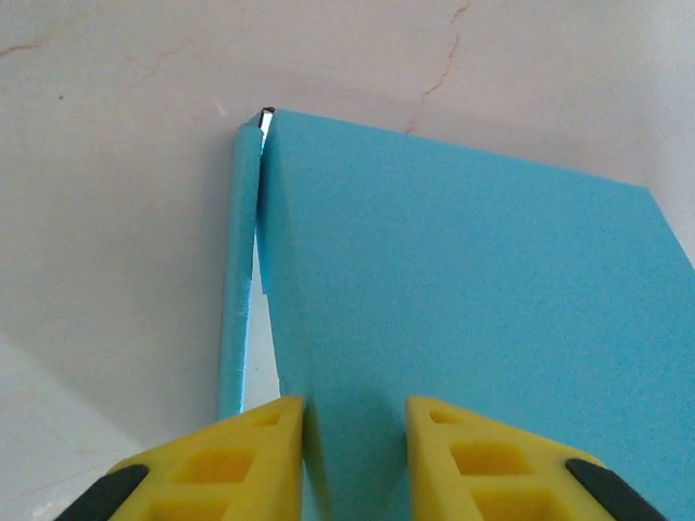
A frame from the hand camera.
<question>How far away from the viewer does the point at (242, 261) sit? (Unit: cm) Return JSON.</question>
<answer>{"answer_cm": 13.4}</answer>
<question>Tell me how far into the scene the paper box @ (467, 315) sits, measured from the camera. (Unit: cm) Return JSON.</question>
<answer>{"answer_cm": 11.6}</answer>
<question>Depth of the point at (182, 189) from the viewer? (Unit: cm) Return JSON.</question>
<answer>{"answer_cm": 13.4}</answer>
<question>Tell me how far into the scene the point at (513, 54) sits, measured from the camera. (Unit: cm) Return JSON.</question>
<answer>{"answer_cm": 19.6}</answer>
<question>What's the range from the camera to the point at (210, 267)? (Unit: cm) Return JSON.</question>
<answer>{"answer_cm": 14.1}</answer>
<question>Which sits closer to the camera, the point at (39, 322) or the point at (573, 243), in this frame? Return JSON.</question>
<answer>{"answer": "point at (39, 322)"}</answer>
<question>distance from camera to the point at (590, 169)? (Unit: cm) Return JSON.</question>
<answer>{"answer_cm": 23.4}</answer>
